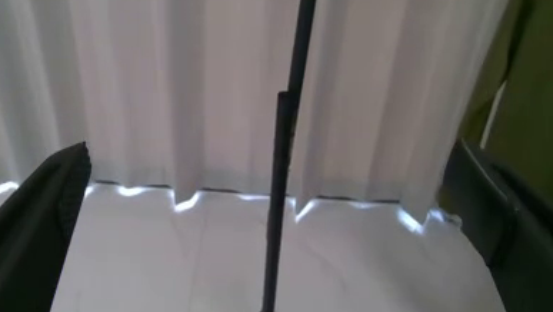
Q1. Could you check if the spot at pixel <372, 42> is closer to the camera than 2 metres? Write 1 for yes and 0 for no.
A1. 1

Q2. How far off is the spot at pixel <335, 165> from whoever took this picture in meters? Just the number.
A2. 1.66

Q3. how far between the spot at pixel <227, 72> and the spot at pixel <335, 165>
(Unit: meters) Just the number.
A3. 0.50

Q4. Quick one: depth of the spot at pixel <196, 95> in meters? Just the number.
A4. 1.48

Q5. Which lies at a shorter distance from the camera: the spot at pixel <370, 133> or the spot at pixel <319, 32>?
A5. spot at pixel <319, 32>

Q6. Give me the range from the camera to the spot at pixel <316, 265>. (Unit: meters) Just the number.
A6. 1.45

